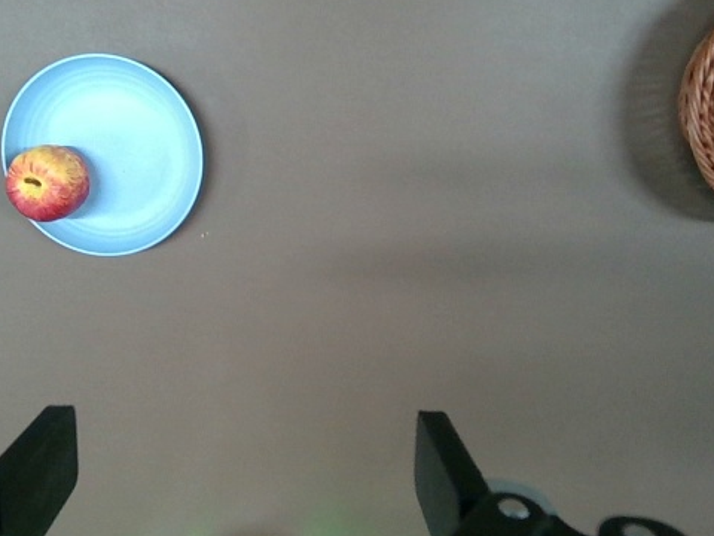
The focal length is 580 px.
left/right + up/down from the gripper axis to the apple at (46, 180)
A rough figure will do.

You'd move 21 centimeters left and 7 centimeters up.

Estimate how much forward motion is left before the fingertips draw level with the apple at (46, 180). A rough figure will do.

The apple at (46, 180): 38 centimeters.

